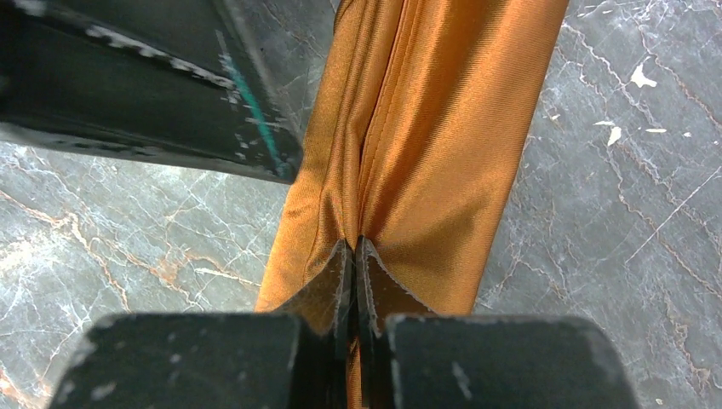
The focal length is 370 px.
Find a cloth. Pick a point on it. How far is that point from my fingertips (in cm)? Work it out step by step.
Where the fingertips would meet: at (355, 247), depth ≈ 15.0 cm
Cloth: at (432, 80), depth ≈ 14.2 cm
Ahead = object depth - fingertip depth = 14.2 - 15.0 = -0.8 cm
Right of the fingertips ≈ 3.0 cm
Down from the fingertips ≈ -6.5 cm
Distance = sqrt(ahead^2 + right^2 + down^2) = sqrt((-0.8)^2 + 3.0^2 + (-6.5)^2) = 7.2 cm
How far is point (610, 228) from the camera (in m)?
0.157
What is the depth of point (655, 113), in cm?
15.2
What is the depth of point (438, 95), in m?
0.144
